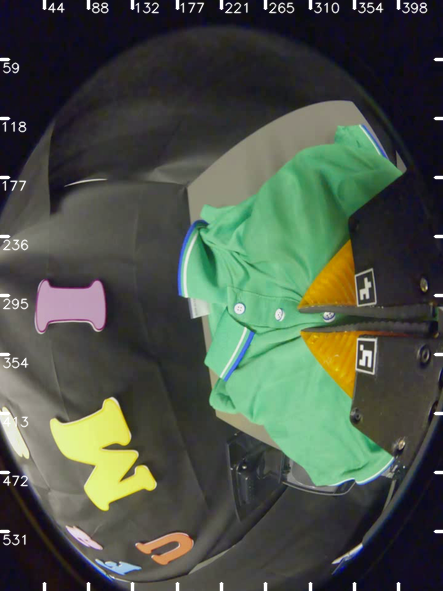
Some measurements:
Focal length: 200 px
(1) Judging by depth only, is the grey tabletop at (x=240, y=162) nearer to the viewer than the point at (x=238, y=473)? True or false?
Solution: True.
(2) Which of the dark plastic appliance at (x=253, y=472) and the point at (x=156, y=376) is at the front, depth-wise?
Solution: The dark plastic appliance at (x=253, y=472).
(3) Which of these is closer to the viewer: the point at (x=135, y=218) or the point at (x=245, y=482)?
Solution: The point at (x=245, y=482).
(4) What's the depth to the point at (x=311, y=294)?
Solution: 5.0in.
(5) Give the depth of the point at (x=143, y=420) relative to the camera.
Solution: 18.3in.
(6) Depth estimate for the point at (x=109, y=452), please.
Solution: 13.5in.
